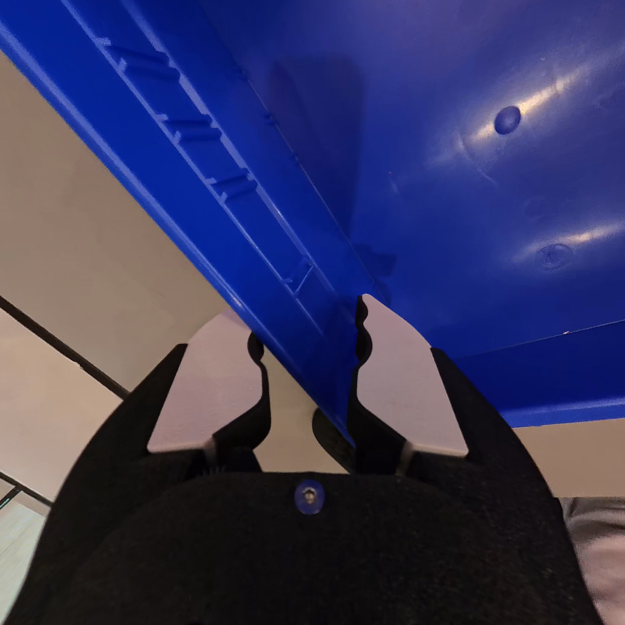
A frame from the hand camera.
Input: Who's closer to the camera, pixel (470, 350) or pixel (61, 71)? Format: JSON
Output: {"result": "pixel (61, 71)"}
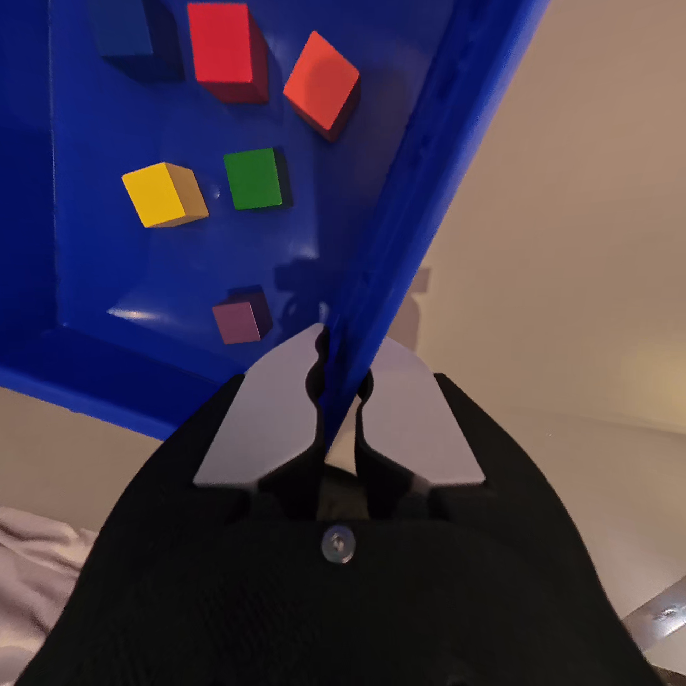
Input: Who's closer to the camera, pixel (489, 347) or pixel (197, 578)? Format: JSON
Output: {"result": "pixel (197, 578)"}
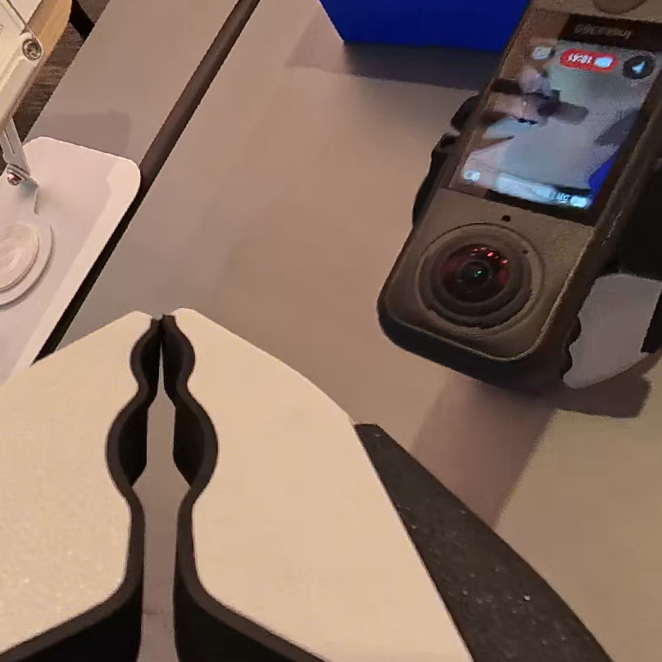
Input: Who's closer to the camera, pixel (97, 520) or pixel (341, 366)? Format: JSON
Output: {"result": "pixel (97, 520)"}
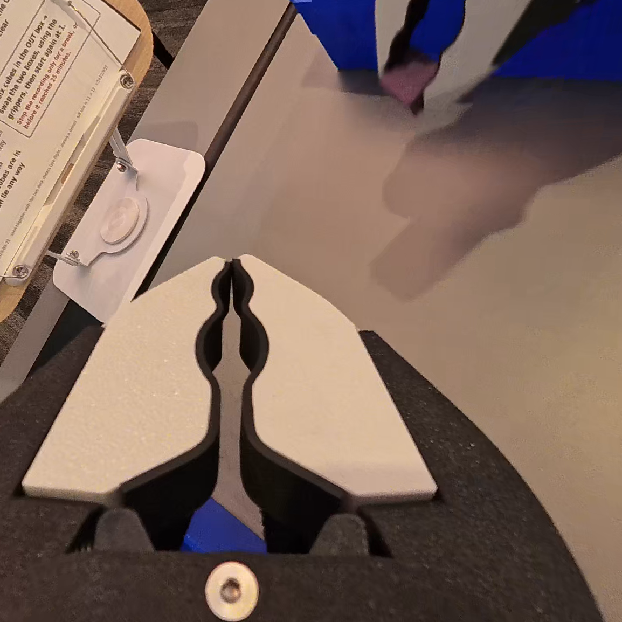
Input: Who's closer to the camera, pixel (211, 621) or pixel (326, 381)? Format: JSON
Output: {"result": "pixel (211, 621)"}
